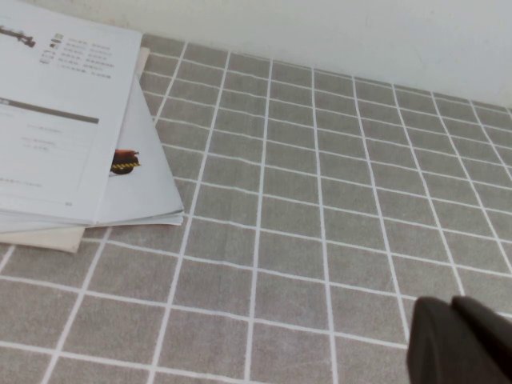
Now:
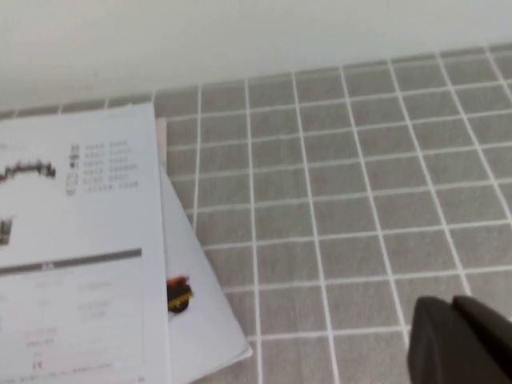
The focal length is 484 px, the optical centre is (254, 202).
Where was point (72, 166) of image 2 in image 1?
[52, 46]
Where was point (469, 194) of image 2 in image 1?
[398, 174]
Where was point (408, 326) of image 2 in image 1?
[327, 241]
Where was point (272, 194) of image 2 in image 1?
[231, 126]
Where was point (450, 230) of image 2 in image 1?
[377, 190]
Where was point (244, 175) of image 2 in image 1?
[210, 107]
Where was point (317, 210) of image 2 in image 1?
[268, 148]
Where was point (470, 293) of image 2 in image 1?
[385, 234]
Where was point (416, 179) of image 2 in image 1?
[357, 152]
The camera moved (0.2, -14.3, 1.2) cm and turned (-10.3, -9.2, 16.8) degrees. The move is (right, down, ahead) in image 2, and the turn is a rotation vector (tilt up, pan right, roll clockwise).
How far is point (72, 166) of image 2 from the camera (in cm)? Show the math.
Same point in image 1: (52, 46)
Lens distortion: small
Corrected for the turn = (52, 46) rotated by (10.3, 9.2, -16.8) degrees = (79, 14)
Disparity in y = 14 - 166 = -152 px
Pixels from centre = 14 - 202 = -188 px
Depth = (focal length * move down - pixels from centre * move ahead) / disparity = (484 * (-14.3) - (-188) * 1.2) / (-152) = (-6921.2 - (-225.6)) / (-152) = -6695.6 / (-152) = 44.1 cm
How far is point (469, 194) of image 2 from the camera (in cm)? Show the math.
Same point in image 1: (398, 174)
Lens distortion: small
Corrected for the turn = (398, 174) rotated by (10.3, 9.2, -16.8) degrees = (464, 24)
Disparity in y = 24 - 194 = -170 px
Pixels from centre = 24 - 202 = -178 px
Depth = (focal length * move down - pixels from centre * move ahead) / disparity = (484 * (-14.3) - (-178) * 1.2) / (-170) = (-6921.2 - (-213.6)) / (-170) = -6707.6 / (-170) = 39.5 cm
